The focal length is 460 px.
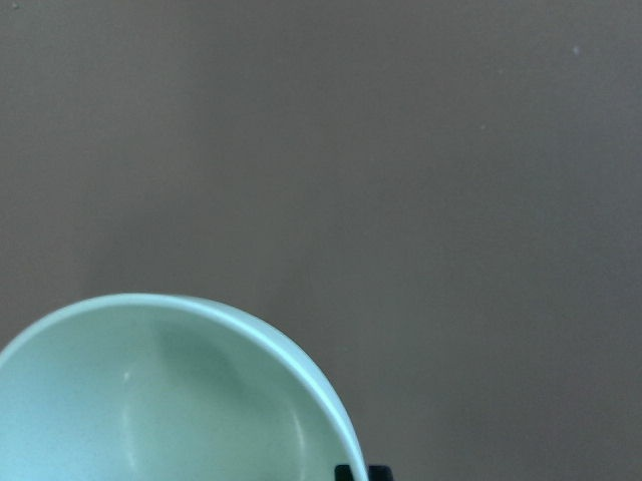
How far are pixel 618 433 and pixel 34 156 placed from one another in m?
0.310

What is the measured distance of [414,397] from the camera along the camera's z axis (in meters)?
0.201

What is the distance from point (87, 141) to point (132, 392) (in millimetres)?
137

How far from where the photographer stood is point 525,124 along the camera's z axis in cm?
18.6

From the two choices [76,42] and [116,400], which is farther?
[76,42]

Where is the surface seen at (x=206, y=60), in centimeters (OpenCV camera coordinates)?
(-5.7, -8.8, 22.9)

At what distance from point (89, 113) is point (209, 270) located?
0.110 meters

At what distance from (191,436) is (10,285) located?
5.82 inches

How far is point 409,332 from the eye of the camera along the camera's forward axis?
0.661 ft

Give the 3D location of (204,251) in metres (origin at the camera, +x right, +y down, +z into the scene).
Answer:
(-0.059, 0.006, 0.231)

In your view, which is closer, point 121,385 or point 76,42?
point 121,385

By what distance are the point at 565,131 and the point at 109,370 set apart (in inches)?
8.21

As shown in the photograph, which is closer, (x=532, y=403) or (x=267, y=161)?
(x=532, y=403)

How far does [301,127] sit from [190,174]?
0.062 m

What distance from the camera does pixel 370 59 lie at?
20.5cm

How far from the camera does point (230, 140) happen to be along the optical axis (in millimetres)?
226

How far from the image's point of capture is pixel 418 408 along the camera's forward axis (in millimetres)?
201

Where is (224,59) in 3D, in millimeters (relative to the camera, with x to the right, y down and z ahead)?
(-48, -88, 226)

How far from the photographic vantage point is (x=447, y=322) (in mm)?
197

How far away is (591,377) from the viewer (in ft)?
0.591

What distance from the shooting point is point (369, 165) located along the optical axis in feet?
0.673
